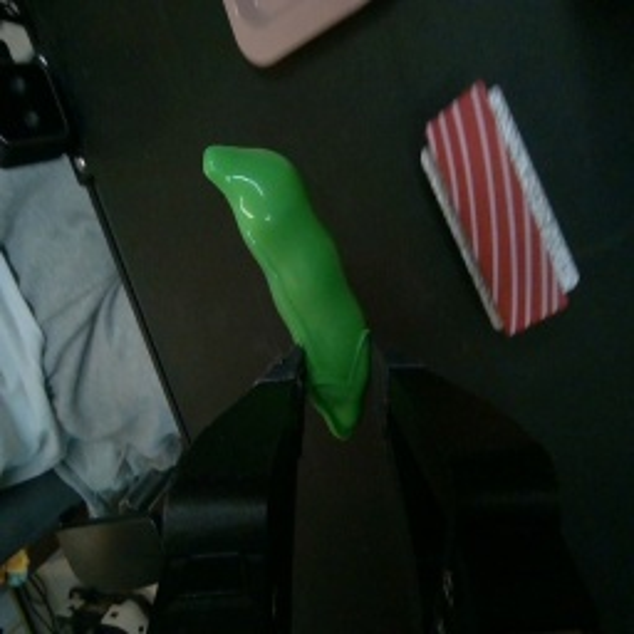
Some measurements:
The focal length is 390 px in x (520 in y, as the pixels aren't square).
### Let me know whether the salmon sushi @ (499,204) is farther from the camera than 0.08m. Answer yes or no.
yes

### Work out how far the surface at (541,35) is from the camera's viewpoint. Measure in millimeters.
It's roughly 154mm from the lens.

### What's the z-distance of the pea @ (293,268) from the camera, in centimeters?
I'd estimate 12.2cm.

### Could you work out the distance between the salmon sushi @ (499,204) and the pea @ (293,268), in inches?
About 3.6in apart.

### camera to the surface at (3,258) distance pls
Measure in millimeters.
I'd say 419mm.

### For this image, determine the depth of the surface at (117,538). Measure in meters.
0.503m or so.

